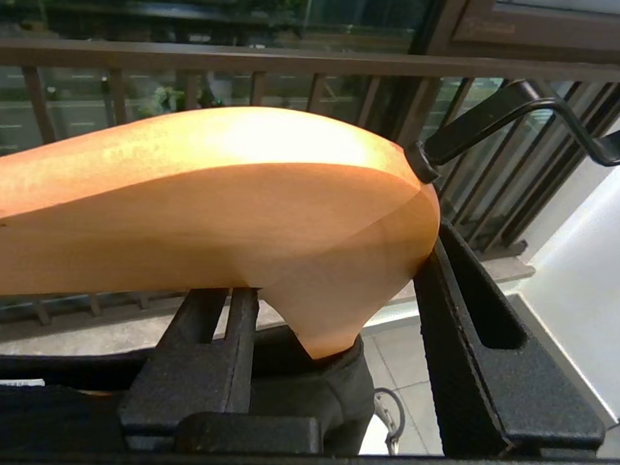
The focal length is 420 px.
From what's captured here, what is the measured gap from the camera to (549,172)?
146.1cm

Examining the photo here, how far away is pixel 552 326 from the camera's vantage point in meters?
1.773

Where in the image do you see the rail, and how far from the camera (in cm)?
(272, 61), 79.0 cm

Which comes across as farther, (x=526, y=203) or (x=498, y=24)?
(x=526, y=203)

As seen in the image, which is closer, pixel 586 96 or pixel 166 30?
pixel 166 30

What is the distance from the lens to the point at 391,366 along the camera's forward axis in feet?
5.236

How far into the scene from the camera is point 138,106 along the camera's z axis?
2.599 ft

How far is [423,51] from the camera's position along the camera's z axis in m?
0.926

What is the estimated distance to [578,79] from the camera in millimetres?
1073

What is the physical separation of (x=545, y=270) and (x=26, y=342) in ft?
6.081

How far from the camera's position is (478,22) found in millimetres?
899

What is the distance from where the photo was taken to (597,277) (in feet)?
5.148

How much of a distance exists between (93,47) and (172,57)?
0.405 feet

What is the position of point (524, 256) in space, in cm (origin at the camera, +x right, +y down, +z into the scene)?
(87.4, 9.5, 174.2)

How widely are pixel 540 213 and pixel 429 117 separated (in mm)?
875

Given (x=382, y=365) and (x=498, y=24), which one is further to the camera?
(x=382, y=365)

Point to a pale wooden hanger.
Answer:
(156, 199)

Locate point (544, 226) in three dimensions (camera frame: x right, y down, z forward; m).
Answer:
(0.900, -0.024, 1.638)

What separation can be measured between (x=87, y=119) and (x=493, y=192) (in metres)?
1.224
